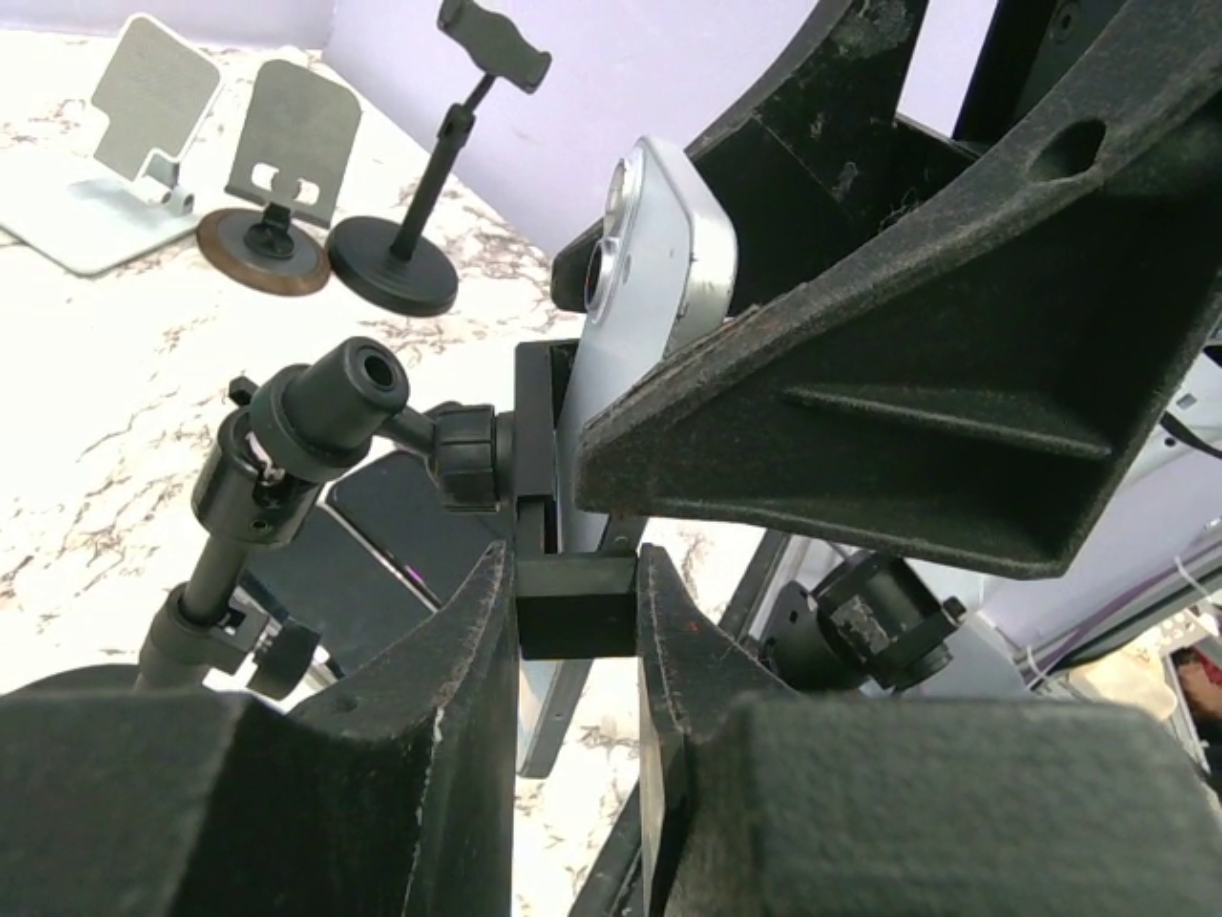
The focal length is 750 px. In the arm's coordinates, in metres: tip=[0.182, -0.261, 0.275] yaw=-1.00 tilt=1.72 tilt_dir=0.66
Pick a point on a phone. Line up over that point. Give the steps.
Phone: at (663, 262)
Spot straight below the gripper: (583, 562)
Offset right in the picture ≈ -0.017 m, after correcting for the viewing angle (in raw pixels, the point is right of the landing spot)
Offset up in the picture ≈ 0.014 m
Picture right, in the arm's axes = (cos(yaw), sin(yaw)) = (cos(-1.00), sin(-1.00)) = (0.540, -0.841)
Picture up, in the arm's axes = (-sin(yaw), cos(yaw)) = (0.841, 0.540)
Move = offset right × picture right + offset up × picture up = -0.017 × (0.540, -0.841) + 0.014 × (0.841, 0.540) = (0.003, 0.022) m
New position = tip + move = (0.182, -0.261) + (0.003, 0.022) = (0.185, -0.239) m
Length of the move = √(0.003² + 0.022²) = 0.022 m
Lined up before moving (within 0.02 m)? 0.022 ≥ 0.02, so no
